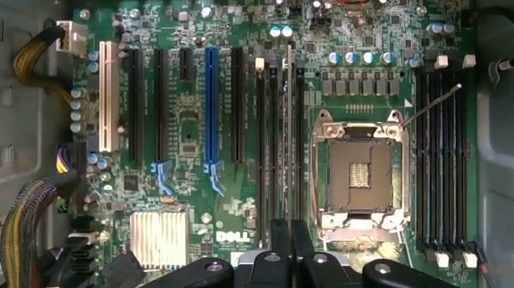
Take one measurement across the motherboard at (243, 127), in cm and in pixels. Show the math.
Actual size ≈ 31.7 cm
Endpoints: (71, 127), (475, 127)
Apparent size = 475 - 71 = 404 px
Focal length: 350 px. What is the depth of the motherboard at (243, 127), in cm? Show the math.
Depth = focal length · actual size / apparent size = 350 · 31.7 / 404 = 27.5 cm
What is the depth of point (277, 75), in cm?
27.7
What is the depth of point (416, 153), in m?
0.275
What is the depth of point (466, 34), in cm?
27.5
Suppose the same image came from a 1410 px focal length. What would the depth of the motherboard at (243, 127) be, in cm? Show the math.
Depth = focal length · actual size / apparent size = 1410 · 31.7 / 404 = 110.6 cm
